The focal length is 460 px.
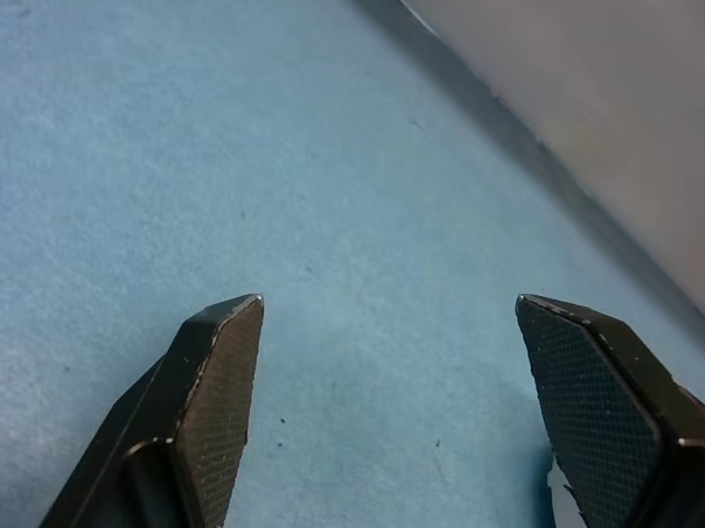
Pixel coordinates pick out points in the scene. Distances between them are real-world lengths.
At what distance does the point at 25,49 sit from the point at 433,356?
7.56 inches

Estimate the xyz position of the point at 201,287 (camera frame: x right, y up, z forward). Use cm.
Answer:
(-4.8, -0.7, 14.4)

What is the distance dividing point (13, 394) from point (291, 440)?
0.257ft

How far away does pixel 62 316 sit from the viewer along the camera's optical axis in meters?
0.118

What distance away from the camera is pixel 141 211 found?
14.3 cm

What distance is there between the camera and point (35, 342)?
0.113 meters

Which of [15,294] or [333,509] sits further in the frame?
[333,509]

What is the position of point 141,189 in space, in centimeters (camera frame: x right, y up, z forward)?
(-6.8, 2.4, 14.7)

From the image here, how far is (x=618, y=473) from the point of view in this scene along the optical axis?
0.221 feet

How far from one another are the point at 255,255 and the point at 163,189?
0.037 m

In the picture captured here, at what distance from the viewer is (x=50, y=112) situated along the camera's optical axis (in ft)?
0.461

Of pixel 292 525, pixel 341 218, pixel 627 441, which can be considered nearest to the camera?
pixel 627 441

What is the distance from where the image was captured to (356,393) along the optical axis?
0.573 feet

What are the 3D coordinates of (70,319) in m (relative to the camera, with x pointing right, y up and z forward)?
(-0.074, -0.015, 0.119)

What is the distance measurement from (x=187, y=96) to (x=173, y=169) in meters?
0.038

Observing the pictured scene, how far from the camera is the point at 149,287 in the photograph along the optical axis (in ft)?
0.439

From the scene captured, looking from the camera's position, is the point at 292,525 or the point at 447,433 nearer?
the point at 292,525

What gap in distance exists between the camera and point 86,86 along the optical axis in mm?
152

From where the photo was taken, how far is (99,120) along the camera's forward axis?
149mm

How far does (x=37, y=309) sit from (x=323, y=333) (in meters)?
0.092

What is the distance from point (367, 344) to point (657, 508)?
130 millimetres

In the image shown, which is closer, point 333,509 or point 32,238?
point 32,238

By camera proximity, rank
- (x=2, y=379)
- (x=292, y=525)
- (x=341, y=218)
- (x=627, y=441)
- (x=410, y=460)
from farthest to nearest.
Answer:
(x=341, y=218) > (x=410, y=460) > (x=292, y=525) > (x=2, y=379) > (x=627, y=441)
